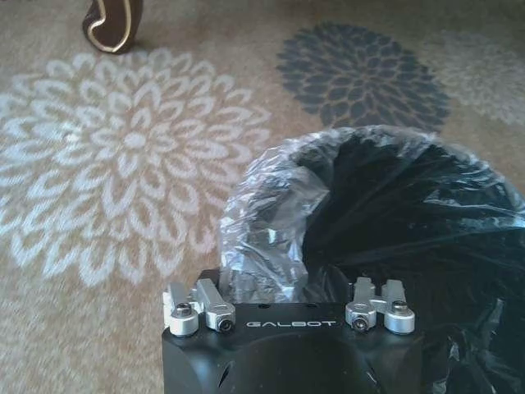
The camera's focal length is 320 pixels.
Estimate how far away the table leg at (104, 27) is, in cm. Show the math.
True size ≈ 9.2 cm
Endpoints: (82, 27), (138, 27)
Size in pixels = 138 - 82 = 56 px
Distance = focal length · true size / size in pixels = 320 · 9.2 / 56 = 52.6 cm
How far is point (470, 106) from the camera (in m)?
0.697
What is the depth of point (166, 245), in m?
0.422
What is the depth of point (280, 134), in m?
0.557
